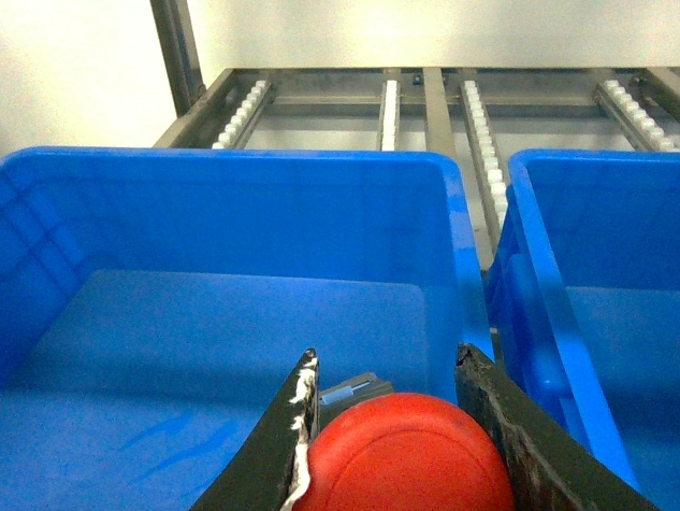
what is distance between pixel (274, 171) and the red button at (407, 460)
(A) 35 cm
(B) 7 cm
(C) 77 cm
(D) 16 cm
A

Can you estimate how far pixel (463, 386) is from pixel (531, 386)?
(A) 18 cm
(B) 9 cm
A

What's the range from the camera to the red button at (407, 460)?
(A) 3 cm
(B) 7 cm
B

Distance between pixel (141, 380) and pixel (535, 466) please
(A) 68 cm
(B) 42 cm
B

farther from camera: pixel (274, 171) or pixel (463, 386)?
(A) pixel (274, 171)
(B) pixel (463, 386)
A

